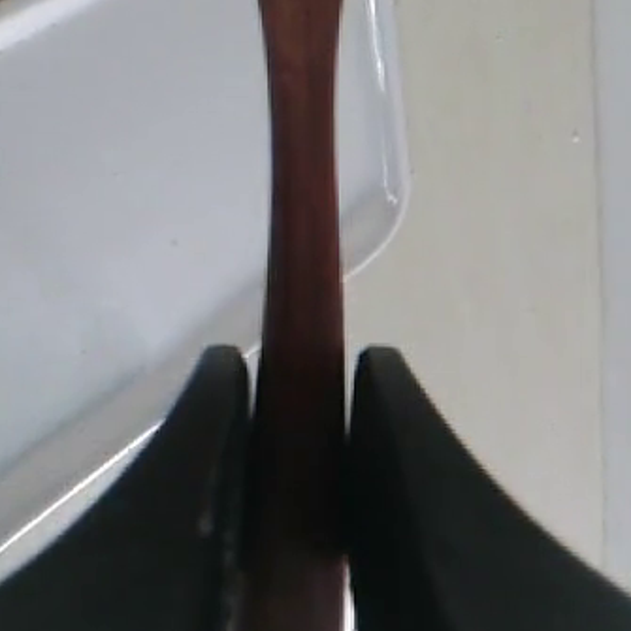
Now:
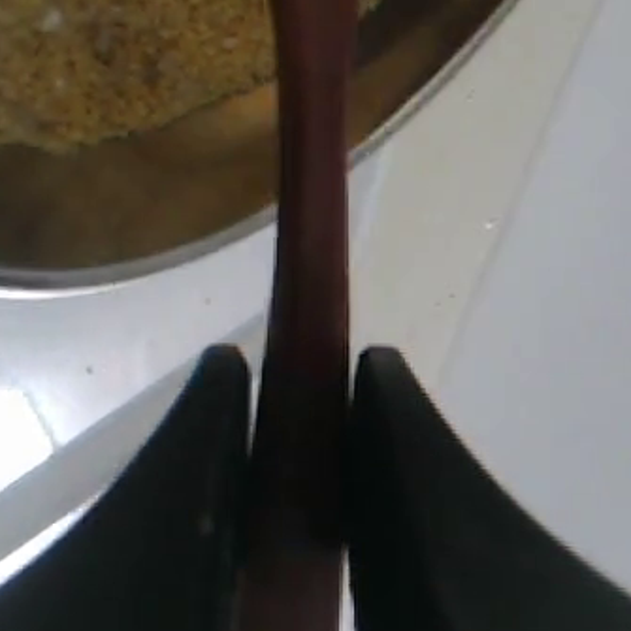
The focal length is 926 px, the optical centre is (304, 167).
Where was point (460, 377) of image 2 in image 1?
[624, 329]
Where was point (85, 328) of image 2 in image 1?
[164, 205]
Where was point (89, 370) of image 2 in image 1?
[182, 250]
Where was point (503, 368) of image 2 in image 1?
out of view
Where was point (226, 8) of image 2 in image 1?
out of view
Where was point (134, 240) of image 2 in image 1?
out of view
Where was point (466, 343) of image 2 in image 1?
[615, 289]
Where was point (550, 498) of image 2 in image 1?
out of view
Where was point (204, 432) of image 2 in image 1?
on the gripper
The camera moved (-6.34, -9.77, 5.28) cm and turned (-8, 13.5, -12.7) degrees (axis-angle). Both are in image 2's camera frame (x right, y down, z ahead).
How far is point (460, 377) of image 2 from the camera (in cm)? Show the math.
Match in image 1: (624, 329)
Lens distortion: small
Corrected for the turn = (624, 329) rotated by (8, -13.5, 12.7) degrees = (366, 233)
Shift in y = 233 − 377 = -144 px
Pixels from centre = 233 − 167 = 66 px
Depth = (focal length × move down − pixels from centre × move ahead) ÷ shift = (926 × (-9.77) − 66 × 5.28) ÷ (-144) = (-9047.02 − 348.48) ÷ (-144) = -9395.5 ÷ (-144) = 65.2 cm
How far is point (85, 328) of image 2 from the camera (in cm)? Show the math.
Match in image 1: (164, 205)
Lens distortion: small
Corrected for the turn = (164, 205) rotated by (8, -13.5, 12.7) degrees = (-63, 14)
Shift in y = 14 − 328 = -314 px
Pixels from centre = 14 − 167 = -153 px
Depth = (focal length × move down − pixels from centre × move ahead) ÷ shift = (926 × (-9.77) − (-153) × 5.28) ÷ (-314) = (-9047.02 − (-807.84)) ÷ (-314) = -8239.18 ÷ (-314) = 26.2 cm
